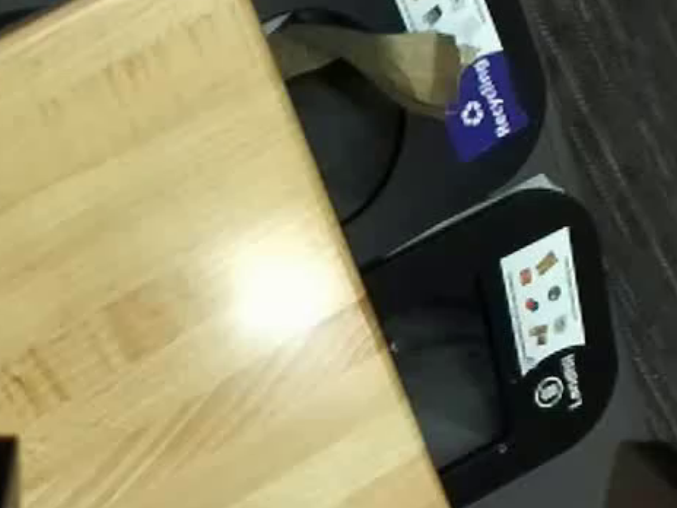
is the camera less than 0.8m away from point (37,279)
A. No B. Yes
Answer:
B.
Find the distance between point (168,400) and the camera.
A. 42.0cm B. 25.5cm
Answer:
A.
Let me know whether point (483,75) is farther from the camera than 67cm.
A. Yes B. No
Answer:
A.
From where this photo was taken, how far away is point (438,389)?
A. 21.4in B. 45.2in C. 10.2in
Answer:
B.
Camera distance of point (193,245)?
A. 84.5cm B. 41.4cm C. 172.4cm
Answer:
B.
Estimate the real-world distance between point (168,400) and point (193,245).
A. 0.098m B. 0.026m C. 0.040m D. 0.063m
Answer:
D.
